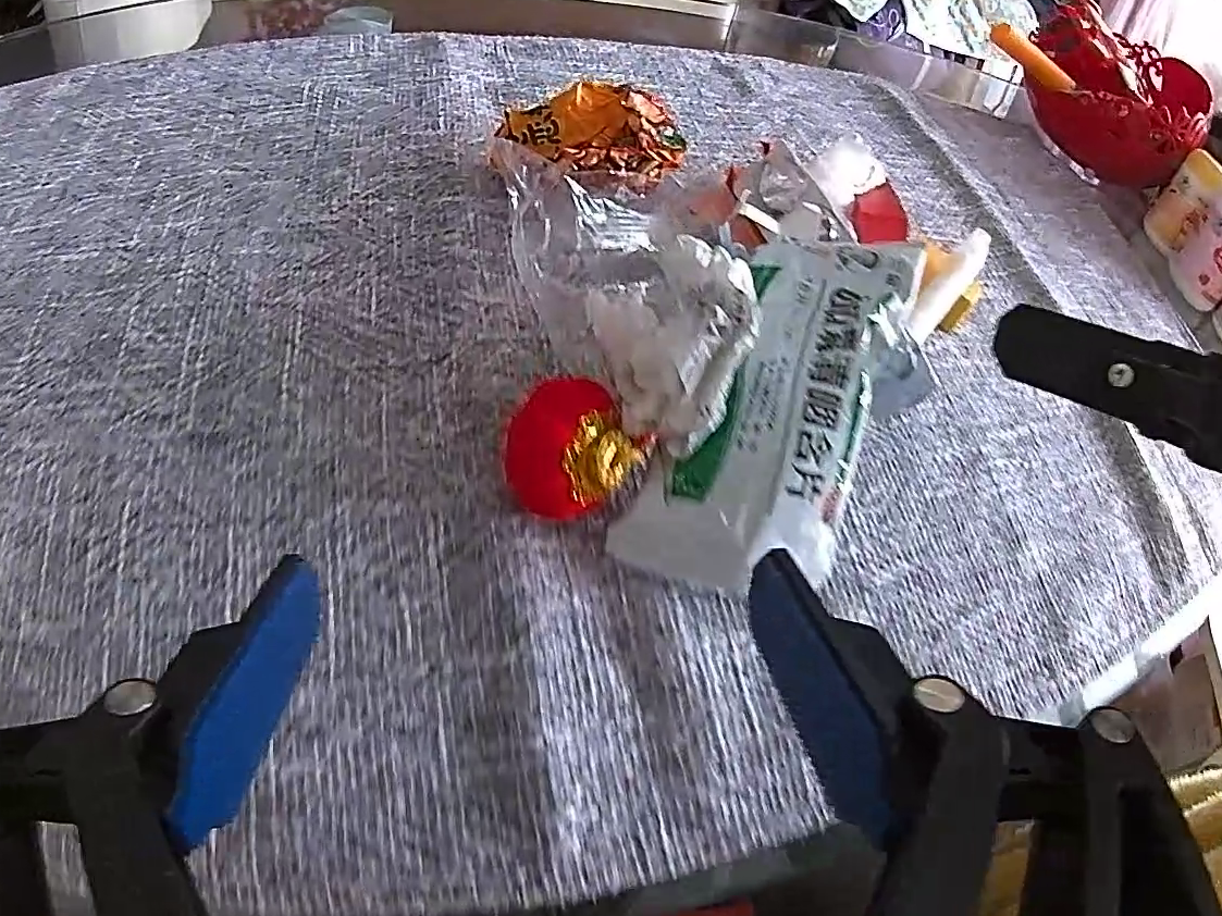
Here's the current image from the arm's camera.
To slide the red round ornament away from the white-and-green packet located at column 768, row 416, which way do I push it, left or right, from the camera's view?
Answer:
Left
Which way should a wrist camera swing, left or right, to re-center its view from the white-and-green packet located at column 768, row 416 to the red round ornament?
Answer:
Left
